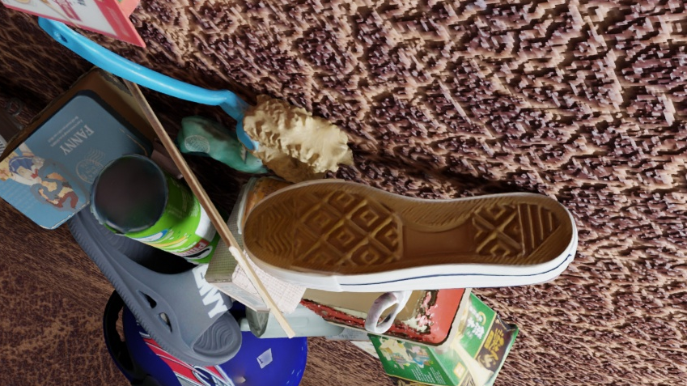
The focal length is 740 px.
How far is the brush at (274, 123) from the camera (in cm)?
55.9
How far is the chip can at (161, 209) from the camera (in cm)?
72.0
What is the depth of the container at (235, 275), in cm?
74.6
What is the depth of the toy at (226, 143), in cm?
65.2
